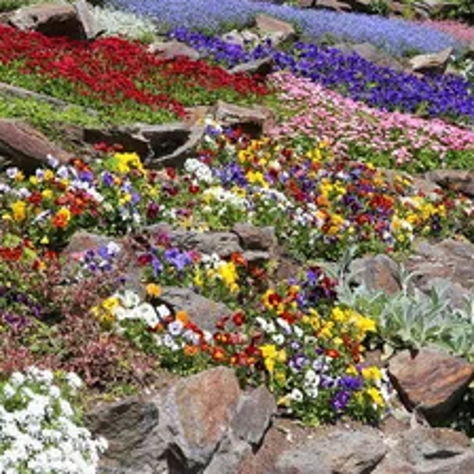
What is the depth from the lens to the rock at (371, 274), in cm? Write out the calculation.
Edge pixels: (347, 275), (401, 275)
Actual size across the view ≈ 34.1 cm
Size in pixels = 401 - 347 = 54 px
Focal length ≈ 1020 px
Distance from the camera = focal length × actual size / size in pixels = 1020 × 34.1 / 54 = 644.1 cm
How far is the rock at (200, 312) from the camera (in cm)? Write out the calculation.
Edge pixels: (161, 290), (228, 318)
Actual size across the view ≈ 37.8 cm
Size in pixels = √((228 - 161)² + (318 - 290)²) = 73 px
Distance from the camera = focal length × actual size / size in pixels = 1020 × 37.8 / 73 = 528.2 cm
